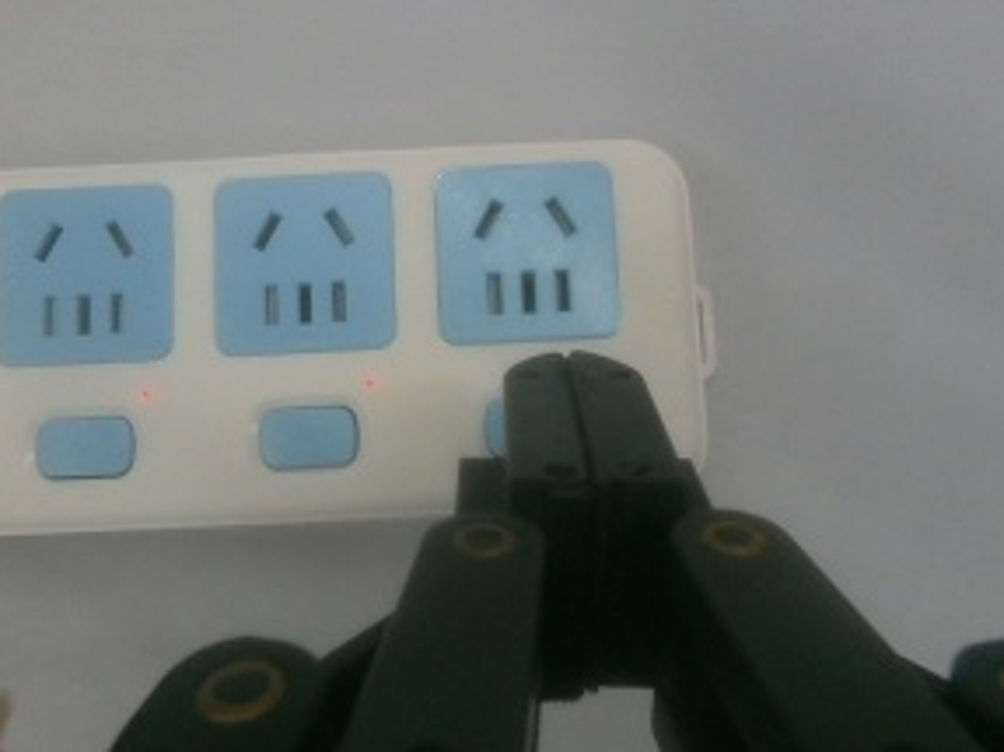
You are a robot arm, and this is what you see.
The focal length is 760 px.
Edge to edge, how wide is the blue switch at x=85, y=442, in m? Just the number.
0.01
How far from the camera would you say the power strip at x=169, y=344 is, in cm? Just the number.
14
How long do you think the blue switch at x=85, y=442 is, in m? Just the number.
0.02
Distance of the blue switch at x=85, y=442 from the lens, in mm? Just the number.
140
